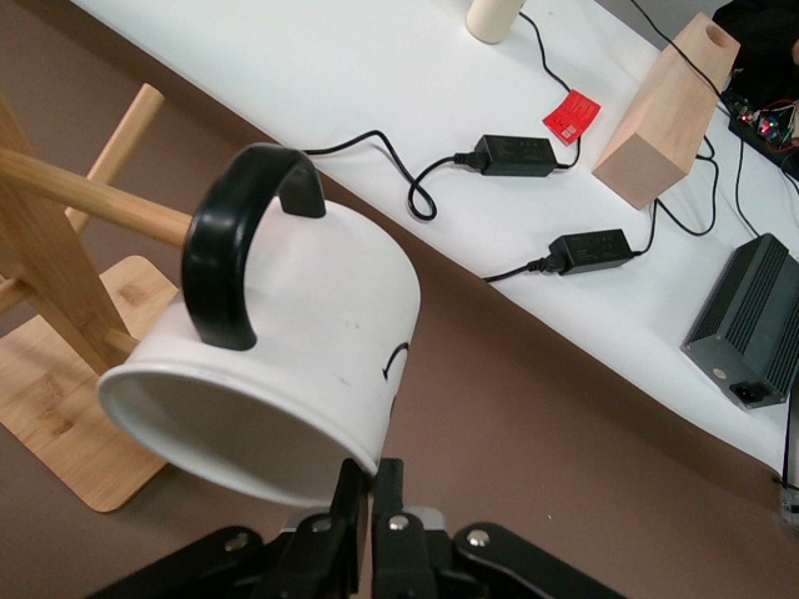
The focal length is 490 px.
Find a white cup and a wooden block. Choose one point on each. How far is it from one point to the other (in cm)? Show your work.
White cup: at (262, 381), depth ≈ 12.7 cm
Wooden block: at (653, 146), depth ≈ 64.6 cm
Offset in the image plane ≈ 44.0 cm
Depth offset = 64.6 - 12.7 = 51.9 cm
Total distance = sqrt(offset in the image plane^2 + depth offset^2) = sqrt(44.0^2 + 51.9^2) = 68.0 cm
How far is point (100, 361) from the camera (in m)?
0.280
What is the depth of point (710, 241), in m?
0.757
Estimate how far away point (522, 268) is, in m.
0.605
